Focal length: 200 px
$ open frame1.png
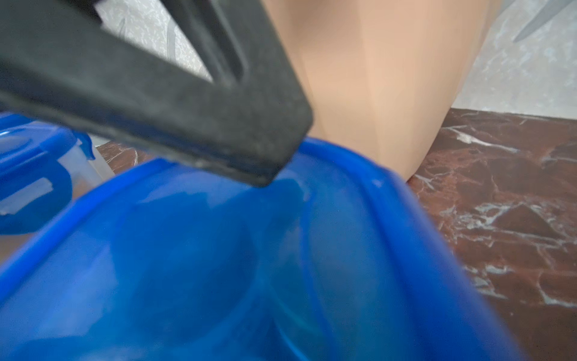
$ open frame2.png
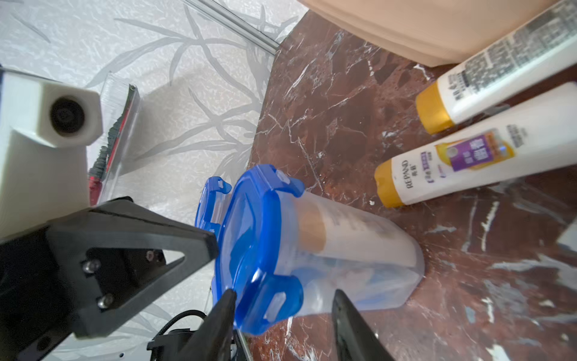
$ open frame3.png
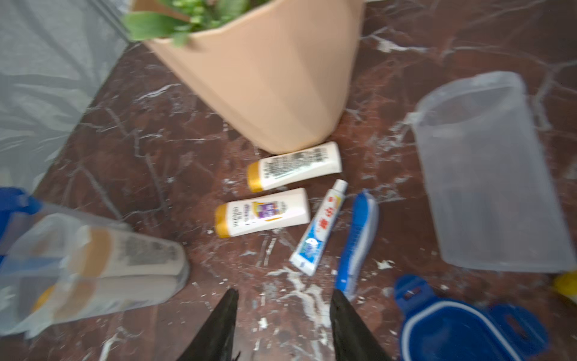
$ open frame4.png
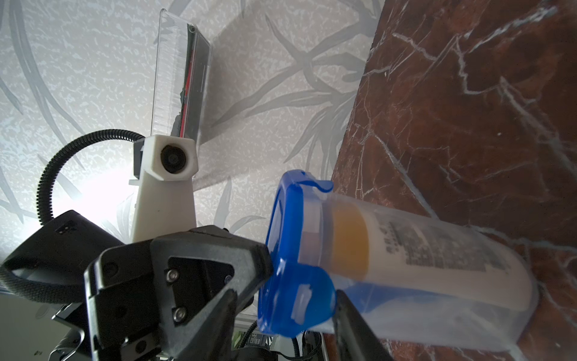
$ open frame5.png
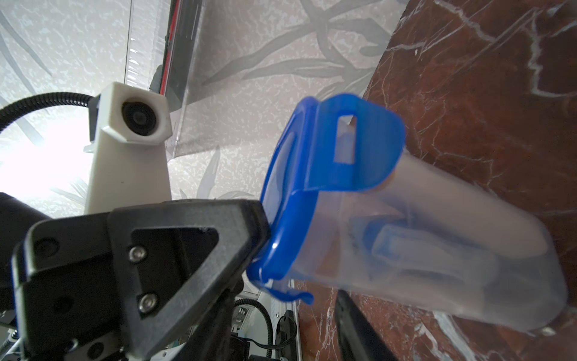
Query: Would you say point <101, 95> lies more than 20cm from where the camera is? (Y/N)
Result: N
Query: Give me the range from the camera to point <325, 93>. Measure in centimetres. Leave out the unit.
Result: 43.9
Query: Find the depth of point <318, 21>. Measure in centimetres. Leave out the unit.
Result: 38.7
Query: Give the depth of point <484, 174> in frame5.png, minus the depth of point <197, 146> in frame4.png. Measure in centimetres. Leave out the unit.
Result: -36.4
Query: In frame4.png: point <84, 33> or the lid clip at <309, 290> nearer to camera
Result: lid clip at <309, 290>
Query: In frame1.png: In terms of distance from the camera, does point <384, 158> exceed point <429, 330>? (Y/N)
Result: Y
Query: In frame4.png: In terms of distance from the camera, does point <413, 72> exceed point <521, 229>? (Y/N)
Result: Y
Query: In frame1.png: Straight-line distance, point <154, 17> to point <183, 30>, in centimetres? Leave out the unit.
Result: 72.6
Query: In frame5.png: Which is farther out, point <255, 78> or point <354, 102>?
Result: point <255, 78>
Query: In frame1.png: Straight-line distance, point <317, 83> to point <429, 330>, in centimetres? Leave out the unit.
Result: 15.3
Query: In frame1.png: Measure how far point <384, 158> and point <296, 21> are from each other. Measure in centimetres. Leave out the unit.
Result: 13.0
